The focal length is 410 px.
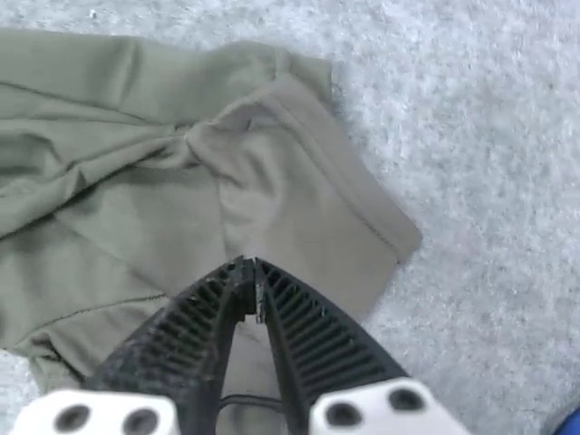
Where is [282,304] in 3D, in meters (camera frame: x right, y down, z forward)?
(-0.001, 0.025, 0.112)

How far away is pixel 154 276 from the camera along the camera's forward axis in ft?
0.637

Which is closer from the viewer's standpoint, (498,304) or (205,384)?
(205,384)

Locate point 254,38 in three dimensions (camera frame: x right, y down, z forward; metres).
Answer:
(-0.014, -0.082, 0.195)

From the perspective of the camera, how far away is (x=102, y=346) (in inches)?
7.65

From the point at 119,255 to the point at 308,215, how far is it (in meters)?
0.091

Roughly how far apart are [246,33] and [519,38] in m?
0.133

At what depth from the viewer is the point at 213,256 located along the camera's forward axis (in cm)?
19.6

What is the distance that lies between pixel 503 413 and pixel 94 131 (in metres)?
0.242

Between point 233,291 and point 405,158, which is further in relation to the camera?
point 405,158

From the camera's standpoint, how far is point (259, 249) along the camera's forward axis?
0.194 metres

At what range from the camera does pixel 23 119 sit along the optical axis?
0.189 metres

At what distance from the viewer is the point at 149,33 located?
19.1 centimetres

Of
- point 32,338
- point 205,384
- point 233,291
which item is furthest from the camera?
point 32,338

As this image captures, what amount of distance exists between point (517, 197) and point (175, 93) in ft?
0.567

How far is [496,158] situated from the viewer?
0.203 m

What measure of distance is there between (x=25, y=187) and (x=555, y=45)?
0.262 m

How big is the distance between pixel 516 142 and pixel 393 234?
0.247ft

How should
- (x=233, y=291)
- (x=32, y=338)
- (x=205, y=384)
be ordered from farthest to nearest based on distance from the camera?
1. (x=32, y=338)
2. (x=233, y=291)
3. (x=205, y=384)

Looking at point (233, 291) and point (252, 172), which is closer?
point (233, 291)

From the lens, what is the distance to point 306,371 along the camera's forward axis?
8.8 cm

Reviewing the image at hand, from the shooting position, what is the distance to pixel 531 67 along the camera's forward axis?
0.664ft

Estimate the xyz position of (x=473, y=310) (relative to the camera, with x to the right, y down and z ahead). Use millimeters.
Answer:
(93, 49, 204)
